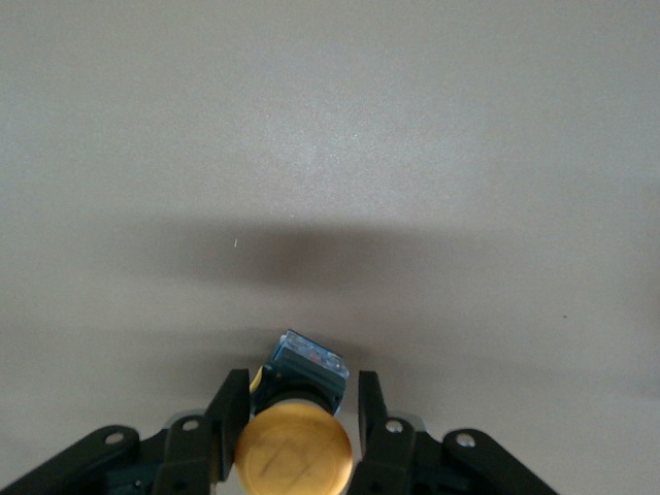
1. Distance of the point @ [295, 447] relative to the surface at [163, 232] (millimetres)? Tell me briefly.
Somewhere around 124 mm.
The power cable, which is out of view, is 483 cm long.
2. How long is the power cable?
The power cable is 483 cm long.
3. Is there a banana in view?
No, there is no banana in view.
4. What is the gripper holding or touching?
The gripper seems to have a round yellow-orange object, with a dark blue part beyond it, between its jaws.
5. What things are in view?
In view are two black gripper jaws, a round yellow-orange object, a dark blue object with a clear-looking end, and a plain grey surface.
